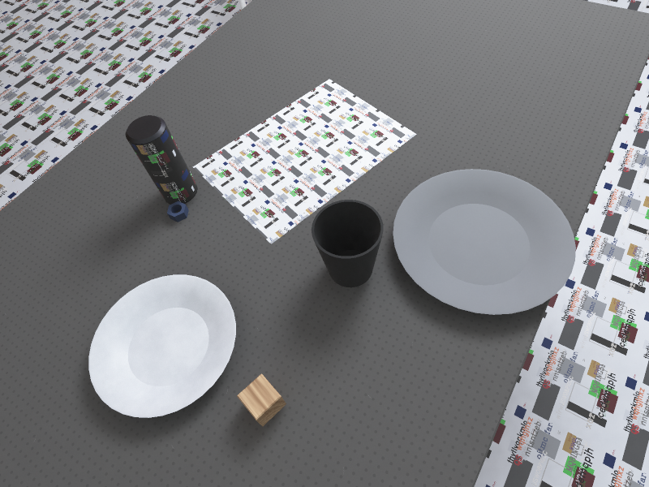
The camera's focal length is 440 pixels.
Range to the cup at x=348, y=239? About 58.1 centimetres
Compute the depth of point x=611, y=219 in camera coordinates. About 162.7 centimetres
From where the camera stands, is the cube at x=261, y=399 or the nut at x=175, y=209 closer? The cube
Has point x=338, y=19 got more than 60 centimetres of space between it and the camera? Yes
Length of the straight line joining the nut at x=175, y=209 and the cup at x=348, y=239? About 27.1 centimetres
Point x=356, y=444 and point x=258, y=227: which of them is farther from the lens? Point x=258, y=227
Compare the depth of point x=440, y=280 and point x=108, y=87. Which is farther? Point x=108, y=87
